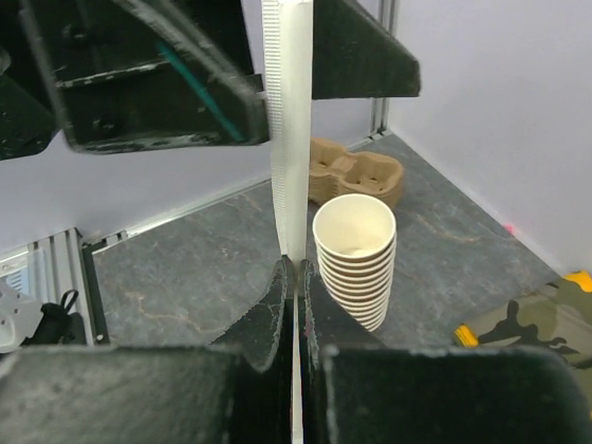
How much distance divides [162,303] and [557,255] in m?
0.676

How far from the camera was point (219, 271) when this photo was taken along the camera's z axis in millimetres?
743

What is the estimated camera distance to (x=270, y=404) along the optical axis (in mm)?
50

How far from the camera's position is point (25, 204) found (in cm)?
76.5

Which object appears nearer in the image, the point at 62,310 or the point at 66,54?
the point at 66,54

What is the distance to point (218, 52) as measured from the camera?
113 millimetres

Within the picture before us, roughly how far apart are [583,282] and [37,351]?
2.460ft

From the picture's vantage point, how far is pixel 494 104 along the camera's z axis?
690mm

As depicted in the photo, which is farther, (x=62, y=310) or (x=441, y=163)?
(x=441, y=163)

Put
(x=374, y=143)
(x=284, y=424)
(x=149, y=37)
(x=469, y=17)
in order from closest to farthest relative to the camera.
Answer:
1. (x=284, y=424)
2. (x=149, y=37)
3. (x=469, y=17)
4. (x=374, y=143)

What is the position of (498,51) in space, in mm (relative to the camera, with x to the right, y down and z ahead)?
(322, -271, 641)

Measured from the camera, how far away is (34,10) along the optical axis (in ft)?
0.419

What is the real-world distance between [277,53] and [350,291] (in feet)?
1.249

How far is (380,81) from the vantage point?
0.166 metres

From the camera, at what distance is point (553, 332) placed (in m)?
0.574

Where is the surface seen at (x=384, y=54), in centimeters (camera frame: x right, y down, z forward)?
(3.5, -6.6, 16.0)

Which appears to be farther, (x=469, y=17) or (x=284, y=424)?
(x=469, y=17)

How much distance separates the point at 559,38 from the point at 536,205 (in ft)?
0.883

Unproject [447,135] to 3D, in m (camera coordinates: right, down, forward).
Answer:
(0.308, -0.175, 0.828)

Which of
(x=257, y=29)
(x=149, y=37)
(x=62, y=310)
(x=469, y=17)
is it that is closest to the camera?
(x=149, y=37)

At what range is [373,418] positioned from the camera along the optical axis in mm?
31

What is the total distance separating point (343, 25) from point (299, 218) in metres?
0.086

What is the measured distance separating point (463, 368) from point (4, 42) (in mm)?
282
